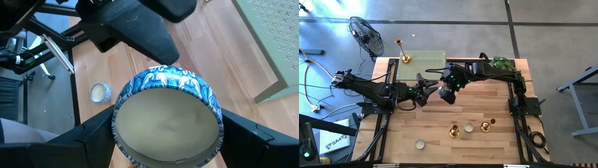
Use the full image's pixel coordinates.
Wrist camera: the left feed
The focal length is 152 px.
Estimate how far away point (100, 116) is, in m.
0.083
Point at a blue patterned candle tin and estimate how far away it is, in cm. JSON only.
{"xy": [168, 116], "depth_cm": 9.4}
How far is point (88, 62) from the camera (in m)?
0.542
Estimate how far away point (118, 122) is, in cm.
9.1
